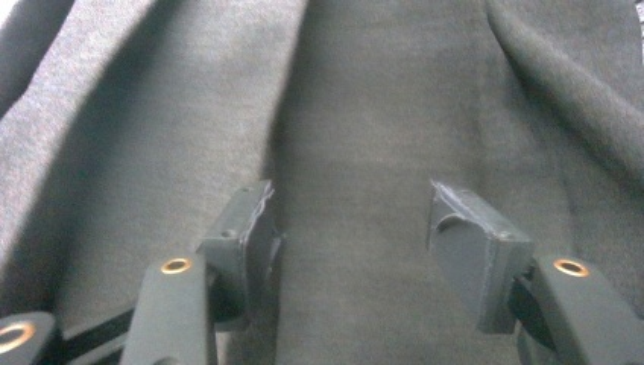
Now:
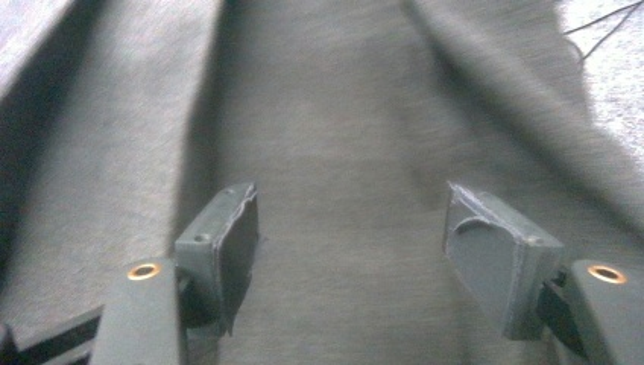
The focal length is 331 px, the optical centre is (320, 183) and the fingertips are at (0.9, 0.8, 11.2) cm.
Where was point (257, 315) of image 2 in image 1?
[315, 317]
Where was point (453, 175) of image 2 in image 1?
[517, 187]
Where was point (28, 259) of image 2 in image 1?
[91, 253]
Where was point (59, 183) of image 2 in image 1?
[124, 179]
